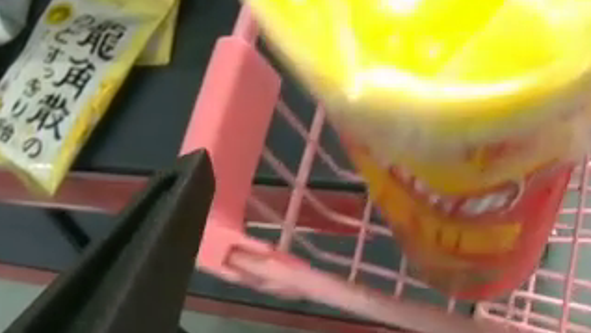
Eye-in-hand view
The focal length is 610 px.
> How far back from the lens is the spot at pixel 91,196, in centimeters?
Looks like 54.2 cm.
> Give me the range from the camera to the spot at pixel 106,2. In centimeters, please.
Somewhere near 56.6 cm.
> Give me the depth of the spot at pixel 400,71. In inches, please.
Around 3.1 in.
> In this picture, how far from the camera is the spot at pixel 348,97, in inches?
Depth: 3.2 in.
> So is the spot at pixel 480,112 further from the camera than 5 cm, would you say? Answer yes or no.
yes
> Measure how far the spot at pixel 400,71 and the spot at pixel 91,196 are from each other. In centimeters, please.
Best guess: 49.7 cm.
